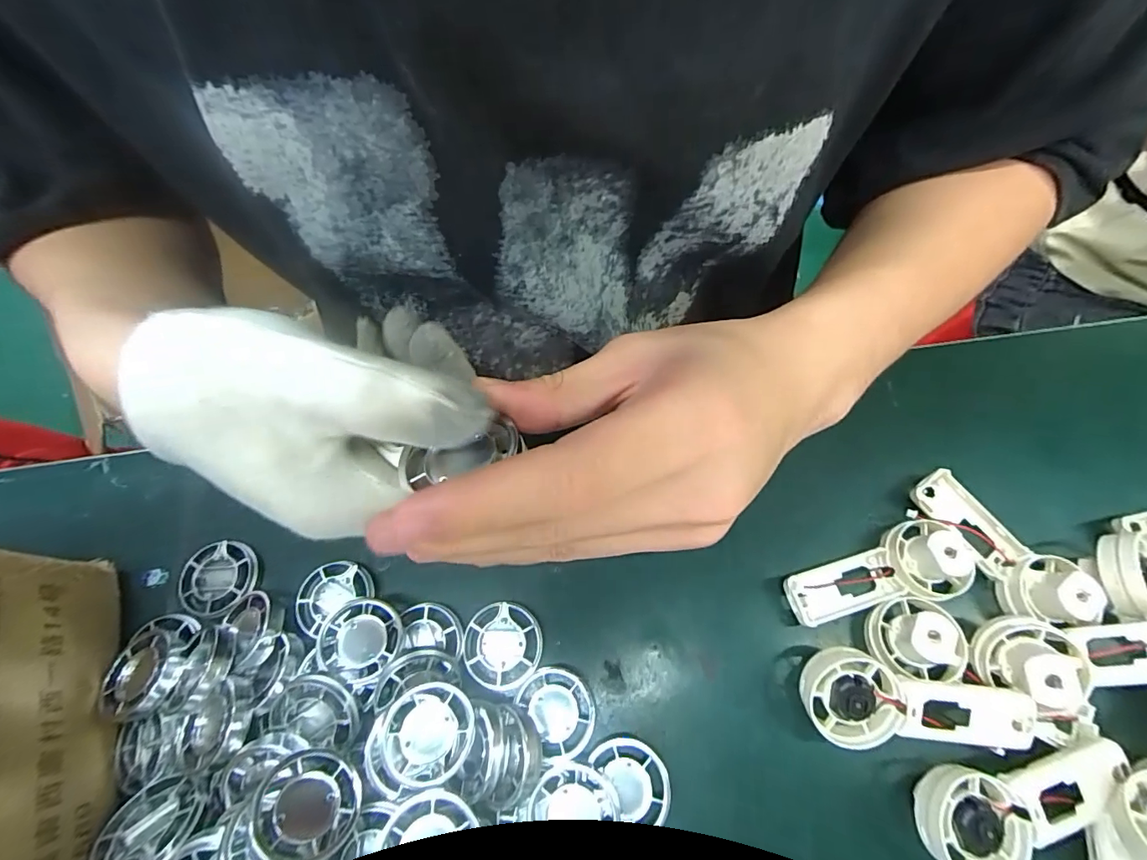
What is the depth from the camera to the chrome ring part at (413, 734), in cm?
21.2
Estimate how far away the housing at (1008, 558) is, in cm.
24.6
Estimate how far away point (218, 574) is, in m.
0.264
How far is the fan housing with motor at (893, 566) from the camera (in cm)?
24.5
